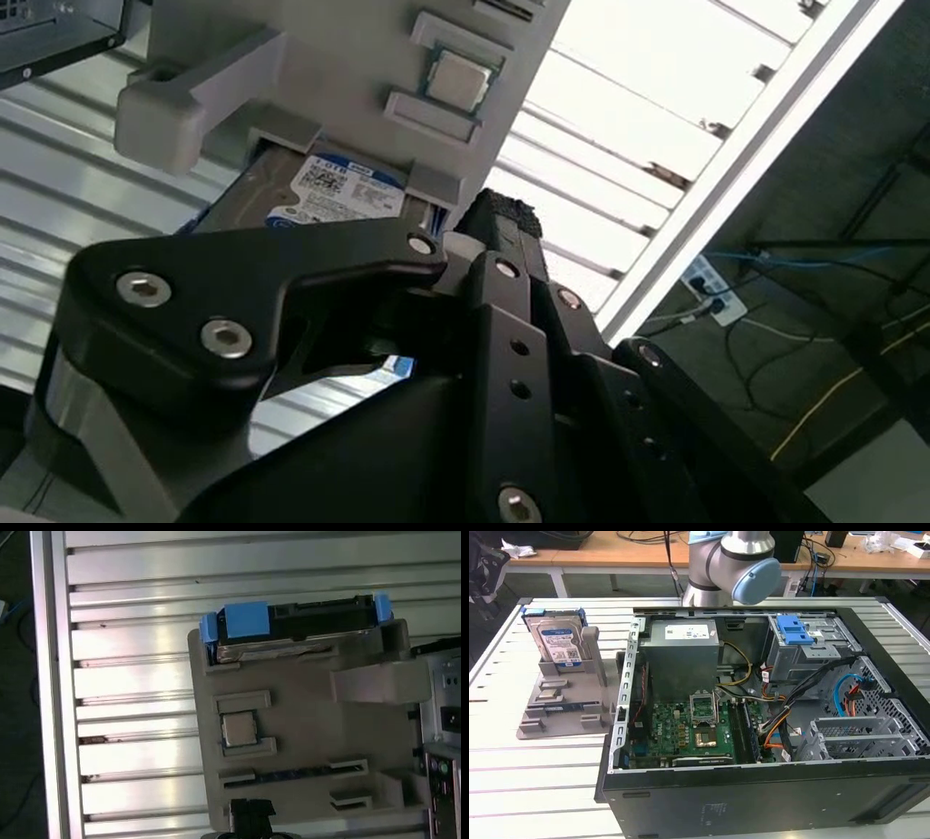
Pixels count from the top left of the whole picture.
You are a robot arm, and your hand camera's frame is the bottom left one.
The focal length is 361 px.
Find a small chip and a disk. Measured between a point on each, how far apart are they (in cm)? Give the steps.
Small chip: at (241, 731), depth ≈ 35.8 cm
Disk: at (301, 623), depth ≈ 22.3 cm
Difference across the image ≈ 9.2 cm
Depth difference = 35.8 - 22.3 = 13.5 cm
Total distance = √(difference across the image² + depth difference²) = √(9.2² + 13.5²) = 16.3 cm
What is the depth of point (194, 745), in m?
0.373
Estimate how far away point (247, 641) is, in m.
0.220
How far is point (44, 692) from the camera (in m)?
0.371
